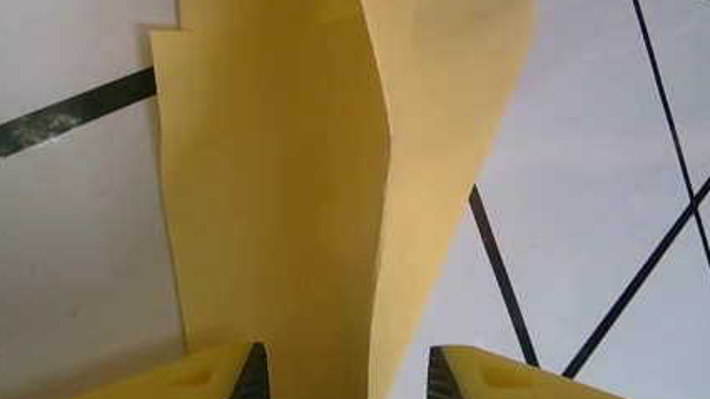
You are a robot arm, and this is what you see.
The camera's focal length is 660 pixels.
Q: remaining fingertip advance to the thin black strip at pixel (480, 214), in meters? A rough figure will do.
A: 0.05 m
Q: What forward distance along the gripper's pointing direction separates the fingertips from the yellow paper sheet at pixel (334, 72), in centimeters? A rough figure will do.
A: 3 cm
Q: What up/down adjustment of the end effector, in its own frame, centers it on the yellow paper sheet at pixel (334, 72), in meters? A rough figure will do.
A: up 0.03 m
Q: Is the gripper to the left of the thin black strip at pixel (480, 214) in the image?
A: yes
